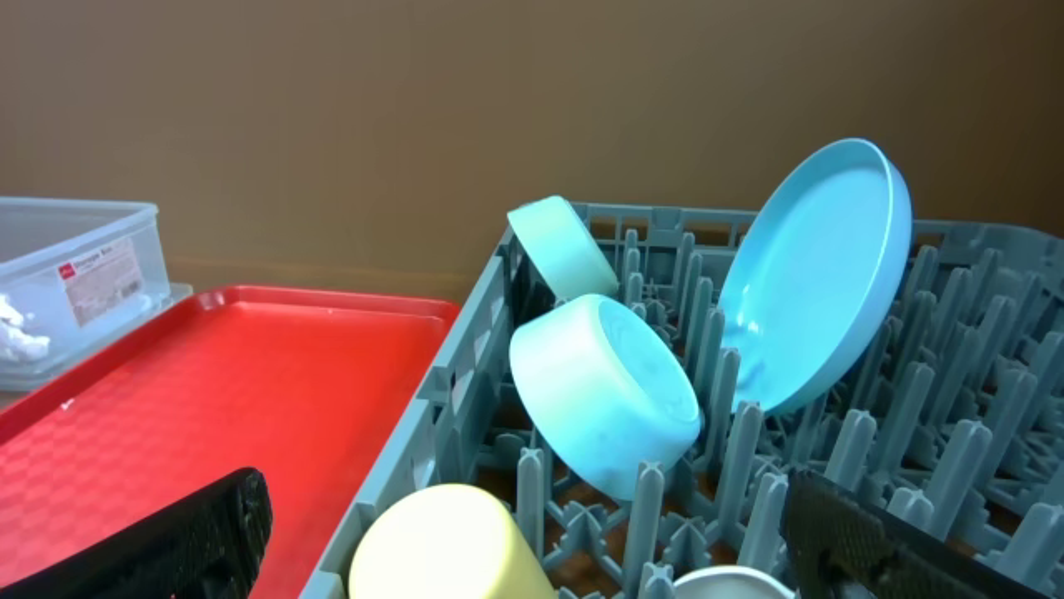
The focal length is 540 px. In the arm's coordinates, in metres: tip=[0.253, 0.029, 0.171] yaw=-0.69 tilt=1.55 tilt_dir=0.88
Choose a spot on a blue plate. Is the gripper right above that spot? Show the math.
Blue plate: at (818, 267)
Where the gripper would land: below the picture
Gap right in the picture ≈ 0.194 m
Gap up in the picture ≈ 0.261 m
Picture right, in the arm's axes = (cos(yaw), sin(yaw)) = (cos(-0.69), sin(-0.69)) = (0.771, -0.637)
Picture up, in the arm's axes = (-sin(yaw), cos(yaw)) = (0.637, 0.771)
Move = gap right × picture right + gap up × picture up = 0.194 × (0.771, -0.637) + 0.261 × (0.637, 0.771) = (0.316, 0.078) m
Goal = tip + move = (0.253, 0.029) + (0.316, 0.078) = (0.569, 0.107) m
Distance to move = √(0.316² + 0.078²) = 0.325 m
Lined up (within 0.02 m)? 0.325 ≥ 0.02, so no
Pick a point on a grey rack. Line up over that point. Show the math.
Grey rack: at (933, 431)
Where the gripper would land: below the picture
Gap right in the picture ≈ 0.277 m
Gap up in the picture ≈ 0.219 m
Picture right, in the arm's axes = (cos(yaw), sin(yaw)) = (cos(-0.69), sin(-0.69)) = (0.771, -0.637)
Picture up, in the arm's axes = (-sin(yaw), cos(yaw)) = (0.637, 0.771)
Move = gap right × picture right + gap up × picture up = 0.277 × (0.771, -0.637) + 0.219 × (0.637, 0.771) = (0.353, -0.008) m
Goal = tip + move = (0.253, 0.029) + (0.353, -0.008) = (0.606, 0.021) m
Distance to move = √(0.353² + (-0.008)²) = 0.353 m
Already lined up (within 0.02 m)? 0.353 ≥ 0.02, so no
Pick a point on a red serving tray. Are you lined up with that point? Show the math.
Red serving tray: at (263, 380)
Where the gripper would land: below the picture
Gap right in the picture ≈ -0.218 m
Gap up in the picture ≈ 0.300 m
Picture right, in the arm's axes = (cos(yaw), sin(yaw)) = (cos(-0.69), sin(-0.69)) = (0.771, -0.637)
Picture up, in the arm's axes = (-sin(yaw), cos(yaw)) = (0.637, 0.771)
Move = gap right × picture right + gap up × picture up = -0.218 × (0.771, -0.637) + 0.300 × (0.637, 0.771) = (0.023, 0.370) m
Goal = tip + move = (0.253, 0.029) + (0.023, 0.370) = (0.276, 0.399) m
Distance to move = √(0.023² + 0.370²) = 0.371 m
Lined up (within 0.02 m)? 0.371 ≥ 0.02, so no
